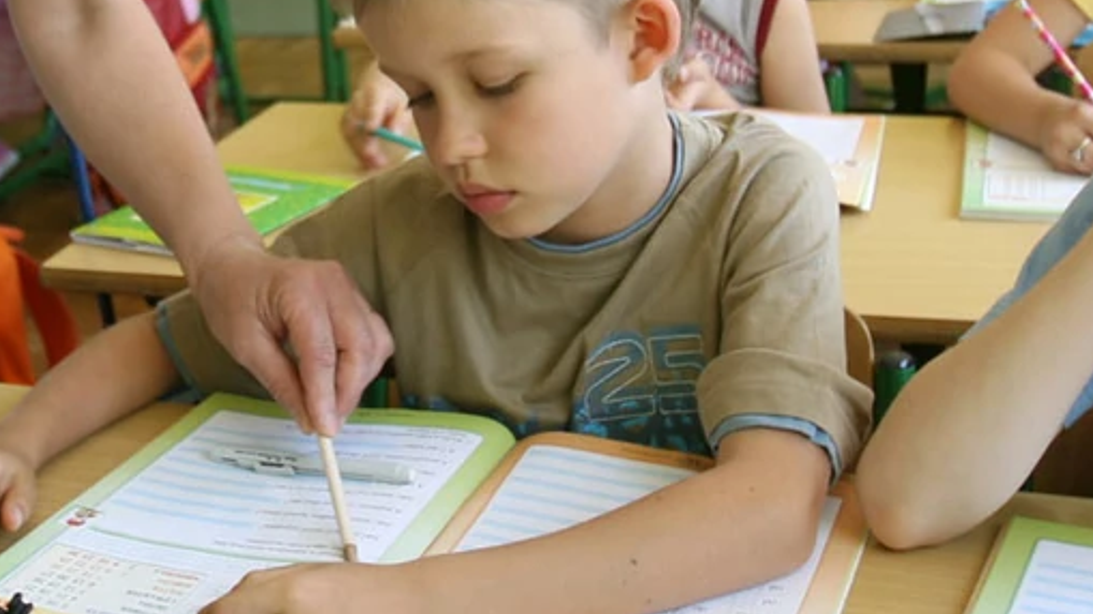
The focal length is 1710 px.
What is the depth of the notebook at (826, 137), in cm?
195.0
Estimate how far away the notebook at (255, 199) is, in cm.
184.8
